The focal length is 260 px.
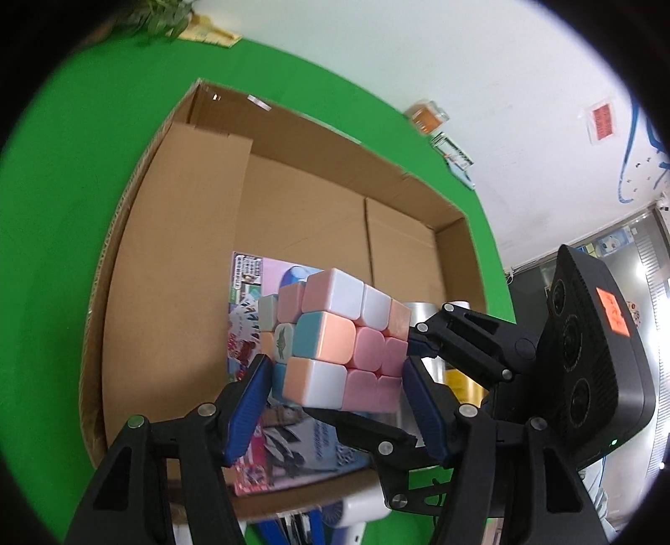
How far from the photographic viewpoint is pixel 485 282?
56.2 cm

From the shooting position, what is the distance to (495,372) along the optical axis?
11.7 centimetres

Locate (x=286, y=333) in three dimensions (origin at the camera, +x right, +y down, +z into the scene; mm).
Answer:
(-22, 20, 109)

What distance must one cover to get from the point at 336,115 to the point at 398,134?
0.734 ft

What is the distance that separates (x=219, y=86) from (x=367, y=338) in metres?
0.262

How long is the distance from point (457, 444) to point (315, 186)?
0.311 metres

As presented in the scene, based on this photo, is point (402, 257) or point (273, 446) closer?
point (273, 446)

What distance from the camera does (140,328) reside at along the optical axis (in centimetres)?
10.9

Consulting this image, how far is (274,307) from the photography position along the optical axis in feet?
0.410

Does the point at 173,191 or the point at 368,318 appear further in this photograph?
the point at 173,191

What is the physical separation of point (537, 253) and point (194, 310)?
96.63 inches

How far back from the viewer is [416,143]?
62.0cm

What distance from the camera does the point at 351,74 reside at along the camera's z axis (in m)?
0.534

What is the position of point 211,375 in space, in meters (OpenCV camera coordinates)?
(-0.069, 0.049, 0.125)

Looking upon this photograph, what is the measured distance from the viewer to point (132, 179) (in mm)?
117

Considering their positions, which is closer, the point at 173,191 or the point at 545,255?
the point at 173,191

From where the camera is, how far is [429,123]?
2.071 feet

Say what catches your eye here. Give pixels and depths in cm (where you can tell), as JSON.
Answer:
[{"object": "pastel puzzle cube", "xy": [339, 342], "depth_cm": 9.7}, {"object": "silver can", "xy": [423, 308], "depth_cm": 22.9}, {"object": "open cardboard box", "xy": [176, 268], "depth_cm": 13.1}, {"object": "picture book", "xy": [293, 449], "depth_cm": 16.3}, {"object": "green counter", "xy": [76, 176]}]
